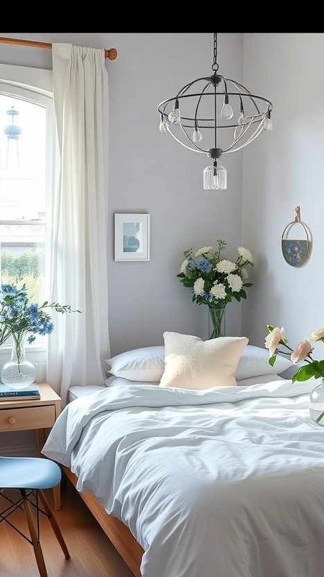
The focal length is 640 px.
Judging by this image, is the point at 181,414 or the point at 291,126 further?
the point at 291,126

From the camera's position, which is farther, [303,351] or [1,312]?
[1,312]

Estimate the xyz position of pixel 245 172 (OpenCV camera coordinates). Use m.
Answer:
(0.56, -0.77, 4.33)

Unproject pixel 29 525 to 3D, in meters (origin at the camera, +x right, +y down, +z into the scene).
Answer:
(-0.49, 0.88, 2.36)

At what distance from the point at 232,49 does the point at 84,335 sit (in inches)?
83.5

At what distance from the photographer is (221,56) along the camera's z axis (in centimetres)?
425

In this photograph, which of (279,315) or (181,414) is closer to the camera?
(181,414)

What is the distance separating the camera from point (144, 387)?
2995 mm

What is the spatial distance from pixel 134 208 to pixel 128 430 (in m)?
1.89

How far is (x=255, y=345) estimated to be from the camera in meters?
4.25

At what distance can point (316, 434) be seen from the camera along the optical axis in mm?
2358

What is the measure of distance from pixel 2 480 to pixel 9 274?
62.8 inches

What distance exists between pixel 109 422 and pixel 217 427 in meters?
0.47

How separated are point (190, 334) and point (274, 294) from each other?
24.6 inches

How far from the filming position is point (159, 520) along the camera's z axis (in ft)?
5.96

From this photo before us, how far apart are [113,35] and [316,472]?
120 inches

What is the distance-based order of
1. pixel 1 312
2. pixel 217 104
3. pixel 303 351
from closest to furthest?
pixel 303 351 < pixel 1 312 < pixel 217 104

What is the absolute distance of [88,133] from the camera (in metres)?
3.76

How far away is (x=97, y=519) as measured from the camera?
8.91 ft

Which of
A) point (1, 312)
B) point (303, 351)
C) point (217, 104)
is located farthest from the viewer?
point (217, 104)

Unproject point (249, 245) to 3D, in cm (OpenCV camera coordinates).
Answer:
(58, -29, 429)

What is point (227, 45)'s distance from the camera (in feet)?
14.0

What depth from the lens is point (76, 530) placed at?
3.10 metres
